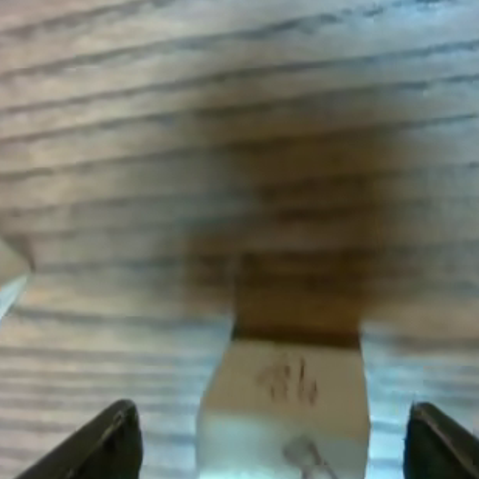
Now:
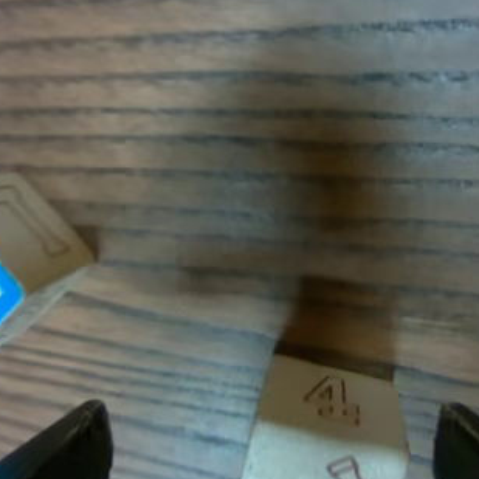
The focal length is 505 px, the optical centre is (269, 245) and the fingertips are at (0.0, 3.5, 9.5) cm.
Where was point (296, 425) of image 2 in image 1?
[246, 412]
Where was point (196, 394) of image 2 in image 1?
[163, 393]
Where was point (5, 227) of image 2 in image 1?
out of view
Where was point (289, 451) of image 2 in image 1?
[241, 441]
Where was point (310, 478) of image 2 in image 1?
[268, 465]
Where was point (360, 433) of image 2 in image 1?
[316, 412]
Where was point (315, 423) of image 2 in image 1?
[267, 409]
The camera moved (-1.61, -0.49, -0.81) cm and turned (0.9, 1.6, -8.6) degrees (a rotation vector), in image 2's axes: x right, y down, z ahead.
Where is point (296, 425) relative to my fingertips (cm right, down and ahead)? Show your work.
In image 1: (246, 412)
Lens distortion: small
With the camera's turn undone = (246, 412) rotated by (-0.9, -1.6, 8.6) degrees = (206, 415)
Shift in x = 206 − 296 = -90 px
Pixels from centre = 206 − 269 = -63 px
Depth = (focal length × move right − pixels from centre × move ahead) / shift = (505 × (-1.61) − (-63) × (-0.81)) / (-90) = (-813.05 − 51.03) / (-90) = -864.08 / (-90) = 9.6 cm
Right of the camera = (x − centre x) × depth / focal length = (296 − 269) × 9.6 / 505 = 0.5 cm
Down from the camera = (y − centre y) × depth / focal length = (425 − 245) × 9.6 / 505 = 3.4 cm
Offset = (right, down, depth) − fingertips = (0.5, 3.4, 9.6) − (0.0, 3.5, 9.5) = (0.5, -0.1, 0.1) cm
Would the fingertips close on that exact spot? yes
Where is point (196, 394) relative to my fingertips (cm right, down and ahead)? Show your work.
In image 1: (163, 393)
Lens distortion: small
With the camera's turn undone = (163, 393) rotated by (-0.9, -1.6, 8.6) degrees = (126, 384)
Shift in x = 126 − 196 = -70 px
Pixels from centre = 126 − 269 = -143 px
Depth = (focal length × move right − pixels from centre × move ahead) / shift = (505 × (-1.61) − (-143) × (-0.81)) / (-70) = (-813.05 − 115.83) / (-70) = -928.88 / (-70) = 13.3 cm
Right of the camera = (x − centre x) × depth / focal length = (196 − 269) × 13.3 / 505 = -1.9 cm
Down from the camera = (y − centre y) × depth / focal length = (394 − 245) × 13.3 / 505 = 3.9 cm
Offset = (right, down, depth) − fingertips = (-1.9, 3.9, 13.3) − (0.0, 3.5, 9.5) = (-1.9, 0.4, 3.8) cm
Would the fingertips close on that exact spot? no
